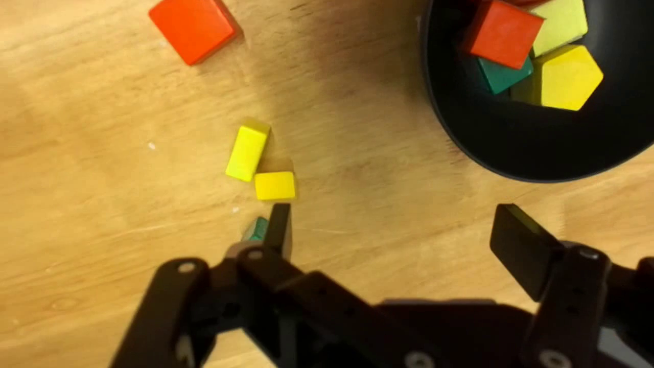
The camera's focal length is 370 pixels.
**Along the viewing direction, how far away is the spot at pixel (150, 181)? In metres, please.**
About 0.283 metres.

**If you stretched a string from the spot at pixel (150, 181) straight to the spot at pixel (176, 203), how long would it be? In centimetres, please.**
About 2.5 centimetres.

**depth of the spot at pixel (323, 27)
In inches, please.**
About 9.8 inches.

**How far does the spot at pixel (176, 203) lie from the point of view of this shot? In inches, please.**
About 11.5 inches.

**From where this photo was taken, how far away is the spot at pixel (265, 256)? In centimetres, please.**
About 11.3 centimetres.

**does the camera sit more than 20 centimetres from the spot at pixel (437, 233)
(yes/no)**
Yes.

